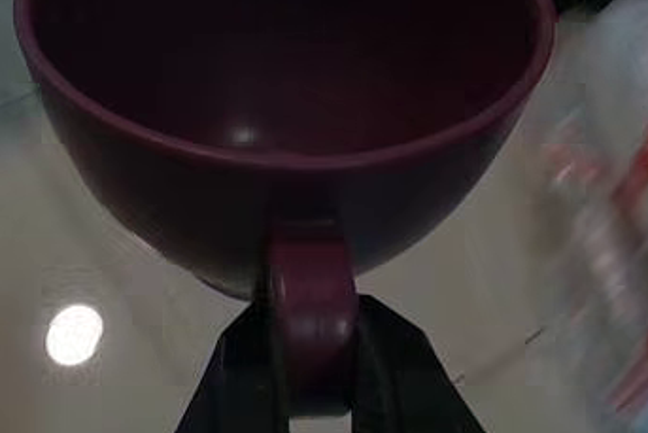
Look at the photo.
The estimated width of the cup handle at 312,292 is 1.0 centimeters.
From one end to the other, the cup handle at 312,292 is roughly 2.4 centimeters.
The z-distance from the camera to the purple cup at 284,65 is 17.5 centimeters.
